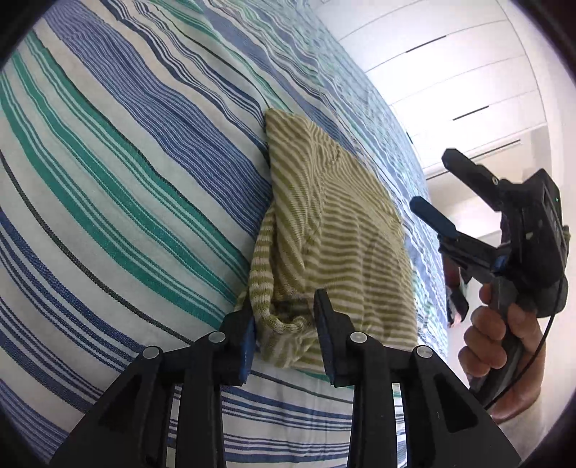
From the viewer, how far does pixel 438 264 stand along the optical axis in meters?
0.733

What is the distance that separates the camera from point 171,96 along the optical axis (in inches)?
4.55

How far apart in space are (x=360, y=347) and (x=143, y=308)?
0.090m

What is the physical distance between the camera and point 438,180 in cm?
218.9

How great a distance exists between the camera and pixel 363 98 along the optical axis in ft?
2.069

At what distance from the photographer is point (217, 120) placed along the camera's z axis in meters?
0.141

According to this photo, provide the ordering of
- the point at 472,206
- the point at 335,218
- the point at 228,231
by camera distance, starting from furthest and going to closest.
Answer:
1. the point at 472,206
2. the point at 335,218
3. the point at 228,231

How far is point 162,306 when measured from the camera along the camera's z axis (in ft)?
0.282

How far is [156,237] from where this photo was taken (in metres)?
0.093

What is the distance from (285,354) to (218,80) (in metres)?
0.213

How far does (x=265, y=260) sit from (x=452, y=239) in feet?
0.648

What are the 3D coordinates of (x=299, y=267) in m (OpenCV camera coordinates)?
(0.008, 0.018, 0.125)

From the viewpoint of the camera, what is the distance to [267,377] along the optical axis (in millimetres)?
111

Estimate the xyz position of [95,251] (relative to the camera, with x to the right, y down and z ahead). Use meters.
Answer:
(-0.081, 0.007, 0.069)

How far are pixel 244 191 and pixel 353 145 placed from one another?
26.3 centimetres

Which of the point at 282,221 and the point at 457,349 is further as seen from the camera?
the point at 457,349

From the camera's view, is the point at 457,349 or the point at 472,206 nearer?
the point at 457,349

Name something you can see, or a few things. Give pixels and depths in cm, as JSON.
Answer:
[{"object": "shirt", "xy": [335, 230], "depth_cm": 16.8}]
